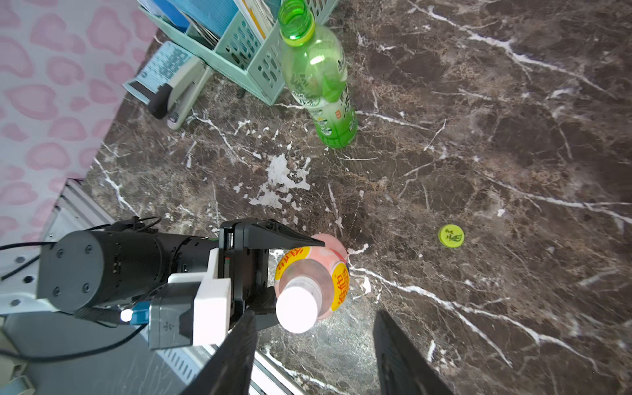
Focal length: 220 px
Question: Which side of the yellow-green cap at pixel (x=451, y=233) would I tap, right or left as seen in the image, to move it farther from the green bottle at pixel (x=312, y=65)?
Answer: Left.

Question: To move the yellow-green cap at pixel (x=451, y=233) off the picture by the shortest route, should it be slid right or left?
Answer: Right.

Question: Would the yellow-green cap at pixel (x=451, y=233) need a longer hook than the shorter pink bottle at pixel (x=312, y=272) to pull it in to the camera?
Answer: Yes.

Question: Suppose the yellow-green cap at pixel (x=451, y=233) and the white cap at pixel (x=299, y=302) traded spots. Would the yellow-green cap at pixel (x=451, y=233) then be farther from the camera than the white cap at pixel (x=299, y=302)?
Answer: No.

